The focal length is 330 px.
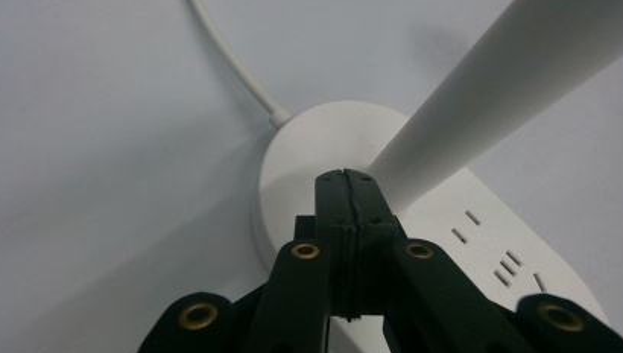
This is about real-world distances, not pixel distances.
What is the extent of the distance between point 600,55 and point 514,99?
1.5cm

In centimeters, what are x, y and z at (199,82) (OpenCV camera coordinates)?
(-6.1, -5.1, 17.9)

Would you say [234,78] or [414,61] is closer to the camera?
[234,78]

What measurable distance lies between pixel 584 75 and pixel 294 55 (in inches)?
6.47

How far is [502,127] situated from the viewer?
78 mm

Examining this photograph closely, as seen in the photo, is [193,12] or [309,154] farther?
[193,12]

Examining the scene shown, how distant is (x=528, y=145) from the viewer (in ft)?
0.728

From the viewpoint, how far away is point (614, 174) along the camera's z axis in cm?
23.2

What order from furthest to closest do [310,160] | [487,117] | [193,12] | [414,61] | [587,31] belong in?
[414,61] → [193,12] → [310,160] → [487,117] → [587,31]

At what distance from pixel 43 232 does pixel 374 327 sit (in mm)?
134

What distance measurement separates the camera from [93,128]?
0.154 m

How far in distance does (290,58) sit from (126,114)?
0.098m

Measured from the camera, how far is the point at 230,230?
0.149 m

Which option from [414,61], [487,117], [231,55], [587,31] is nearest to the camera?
[587,31]

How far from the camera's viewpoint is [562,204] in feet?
0.678

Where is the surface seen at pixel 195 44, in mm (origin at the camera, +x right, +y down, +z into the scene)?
(-67, -75, 188)

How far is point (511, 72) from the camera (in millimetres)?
67

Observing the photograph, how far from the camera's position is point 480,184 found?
0.157 metres

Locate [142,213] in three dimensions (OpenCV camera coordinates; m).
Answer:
(-0.074, 0.016, 0.143)

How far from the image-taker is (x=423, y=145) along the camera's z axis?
94 millimetres

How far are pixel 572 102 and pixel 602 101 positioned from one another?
0.035 metres

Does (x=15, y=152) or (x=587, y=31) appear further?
(x=15, y=152)

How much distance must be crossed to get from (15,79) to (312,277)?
0.589 ft
